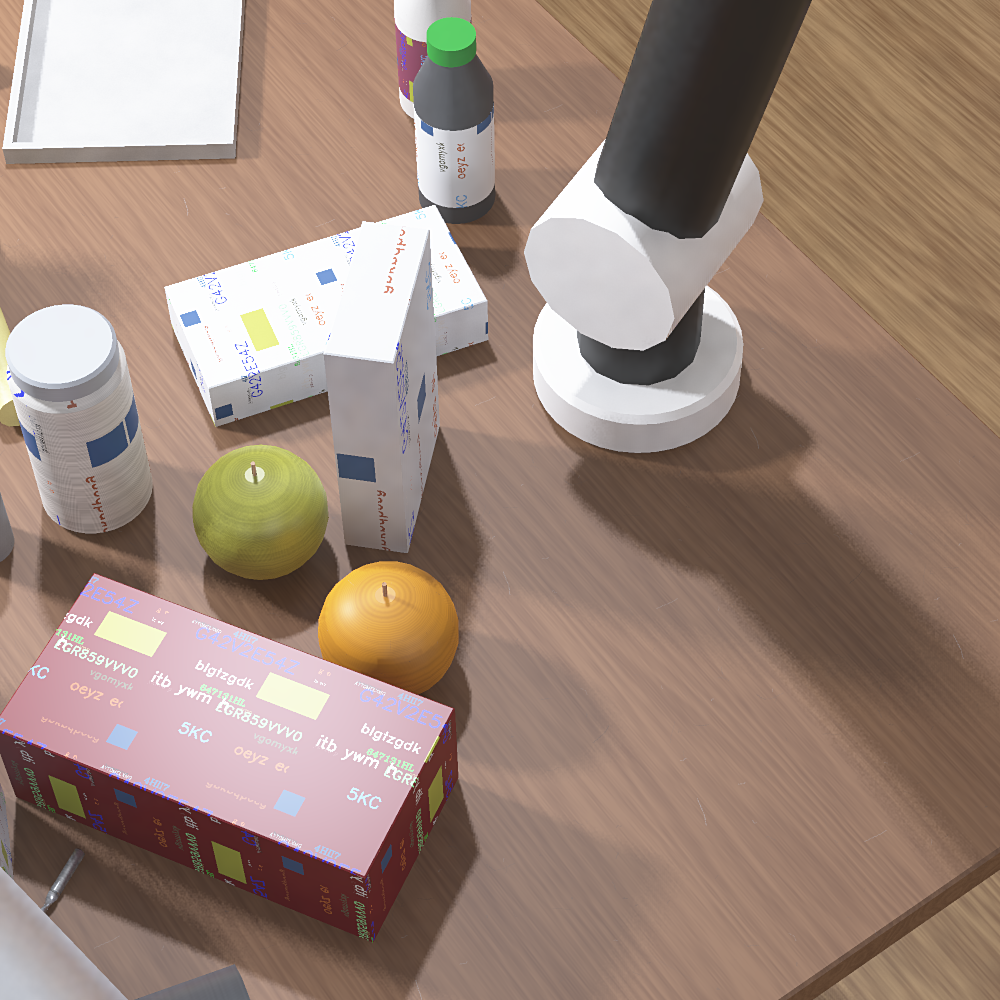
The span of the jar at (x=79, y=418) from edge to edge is 0.06 m.
